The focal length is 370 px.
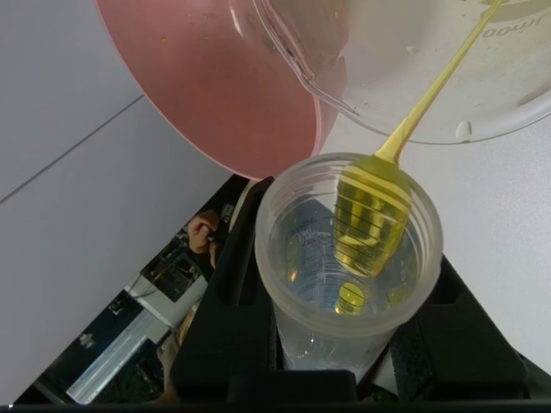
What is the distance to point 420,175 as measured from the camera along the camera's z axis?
260 mm

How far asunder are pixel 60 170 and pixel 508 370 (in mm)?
392

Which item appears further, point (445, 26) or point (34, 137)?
point (34, 137)

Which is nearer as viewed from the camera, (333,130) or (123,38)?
(123,38)

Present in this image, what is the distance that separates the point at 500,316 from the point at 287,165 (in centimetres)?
24.8

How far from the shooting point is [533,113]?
7.2cm

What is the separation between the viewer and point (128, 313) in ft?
10.444

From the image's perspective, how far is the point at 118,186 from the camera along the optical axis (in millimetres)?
465

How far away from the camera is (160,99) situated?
0.247 m

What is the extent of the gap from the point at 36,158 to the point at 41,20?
12.1cm

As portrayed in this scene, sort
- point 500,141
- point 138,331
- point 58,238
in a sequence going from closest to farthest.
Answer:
point 500,141, point 58,238, point 138,331

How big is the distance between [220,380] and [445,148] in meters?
0.215

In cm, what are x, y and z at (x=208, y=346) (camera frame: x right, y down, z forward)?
(-1.2, 2.6, 7.0)

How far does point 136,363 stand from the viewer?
289.3 cm

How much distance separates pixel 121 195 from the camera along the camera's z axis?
486mm

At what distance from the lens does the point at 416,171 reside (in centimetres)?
26.1

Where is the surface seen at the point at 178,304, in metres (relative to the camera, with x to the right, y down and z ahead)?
(-0.686, 0.694, 2.664)

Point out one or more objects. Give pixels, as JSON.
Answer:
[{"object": "yellow tube", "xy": [348, 257]}, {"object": "thin yellow stream", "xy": [434, 94]}]
